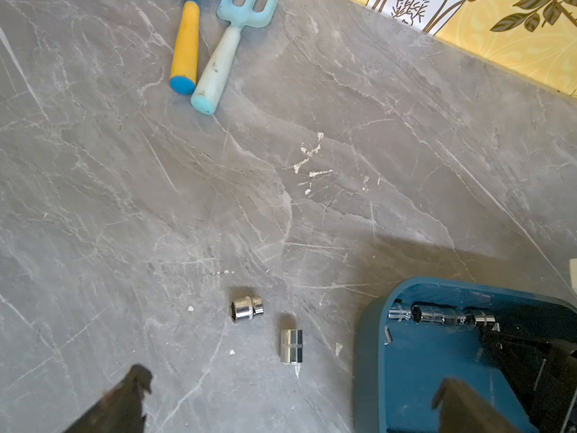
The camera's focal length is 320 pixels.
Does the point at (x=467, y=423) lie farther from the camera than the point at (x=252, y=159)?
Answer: no
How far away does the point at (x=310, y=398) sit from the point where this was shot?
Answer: 27.8 cm
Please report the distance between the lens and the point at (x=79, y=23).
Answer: 31.7 cm
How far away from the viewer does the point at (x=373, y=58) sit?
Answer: 42.7 cm
